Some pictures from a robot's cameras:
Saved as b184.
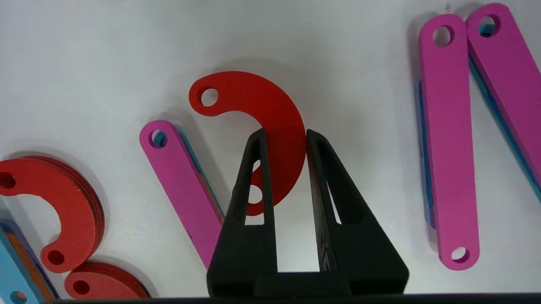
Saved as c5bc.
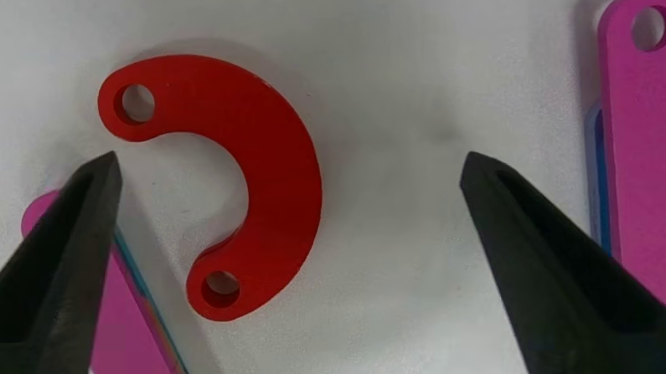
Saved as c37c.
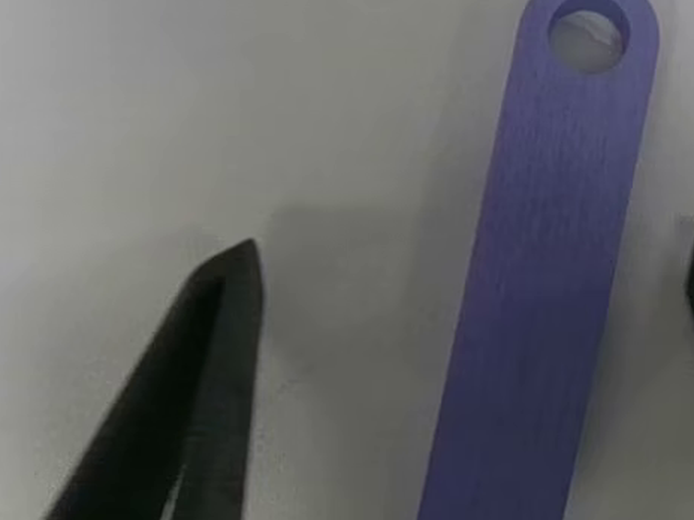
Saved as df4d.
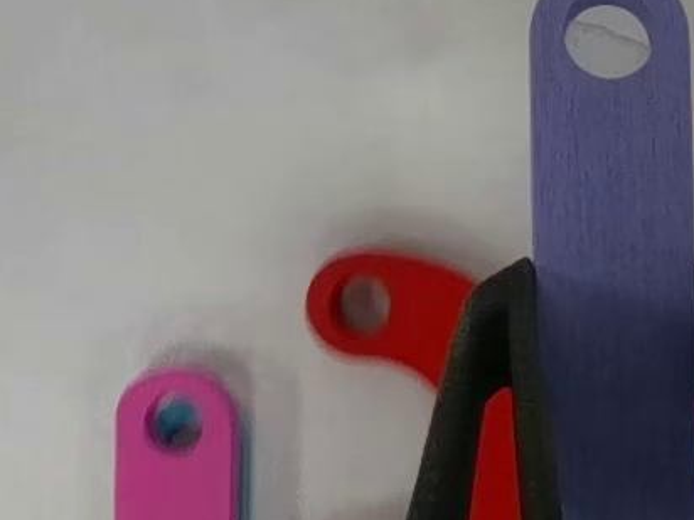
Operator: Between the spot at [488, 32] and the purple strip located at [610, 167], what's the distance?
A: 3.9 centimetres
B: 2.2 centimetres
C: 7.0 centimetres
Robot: C: 7.0 centimetres
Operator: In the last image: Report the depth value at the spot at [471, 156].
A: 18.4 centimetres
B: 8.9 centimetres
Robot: A: 18.4 centimetres
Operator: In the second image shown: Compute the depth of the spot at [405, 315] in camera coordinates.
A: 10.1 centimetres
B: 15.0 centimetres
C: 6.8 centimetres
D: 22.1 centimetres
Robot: B: 15.0 centimetres
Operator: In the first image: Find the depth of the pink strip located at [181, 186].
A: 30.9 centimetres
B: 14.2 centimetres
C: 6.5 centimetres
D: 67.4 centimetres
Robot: B: 14.2 centimetres
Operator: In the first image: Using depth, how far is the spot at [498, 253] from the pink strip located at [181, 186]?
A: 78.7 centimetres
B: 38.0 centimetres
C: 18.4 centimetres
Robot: C: 18.4 centimetres
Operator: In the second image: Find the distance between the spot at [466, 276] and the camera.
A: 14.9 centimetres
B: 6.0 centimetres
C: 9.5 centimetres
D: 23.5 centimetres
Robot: A: 14.9 centimetres
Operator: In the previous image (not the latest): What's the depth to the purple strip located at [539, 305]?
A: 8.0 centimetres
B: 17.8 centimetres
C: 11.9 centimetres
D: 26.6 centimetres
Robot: C: 11.9 centimetres
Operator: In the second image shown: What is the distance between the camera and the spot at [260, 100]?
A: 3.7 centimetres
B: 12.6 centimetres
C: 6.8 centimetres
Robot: B: 12.6 centimetres
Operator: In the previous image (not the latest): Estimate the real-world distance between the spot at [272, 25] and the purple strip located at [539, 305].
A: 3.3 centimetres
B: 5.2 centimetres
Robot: B: 5.2 centimetres
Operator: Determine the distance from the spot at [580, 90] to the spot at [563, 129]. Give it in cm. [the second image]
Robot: 1.0 centimetres.
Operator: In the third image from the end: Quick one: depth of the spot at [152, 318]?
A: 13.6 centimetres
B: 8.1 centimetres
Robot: A: 13.6 centimetres
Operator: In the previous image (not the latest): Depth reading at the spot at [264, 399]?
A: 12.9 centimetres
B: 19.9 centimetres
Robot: A: 12.9 centimetres
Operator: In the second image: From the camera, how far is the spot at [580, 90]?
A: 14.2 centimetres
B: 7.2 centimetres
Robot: A: 14.2 centimetres
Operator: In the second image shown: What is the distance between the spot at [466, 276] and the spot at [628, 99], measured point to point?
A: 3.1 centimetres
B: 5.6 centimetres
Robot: B: 5.6 centimetres
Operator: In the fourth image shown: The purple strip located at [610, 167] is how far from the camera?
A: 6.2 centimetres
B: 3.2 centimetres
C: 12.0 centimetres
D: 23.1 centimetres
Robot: C: 12.0 centimetres
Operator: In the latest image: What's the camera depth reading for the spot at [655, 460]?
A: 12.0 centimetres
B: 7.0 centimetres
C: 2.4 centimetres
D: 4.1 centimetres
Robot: A: 12.0 centimetres
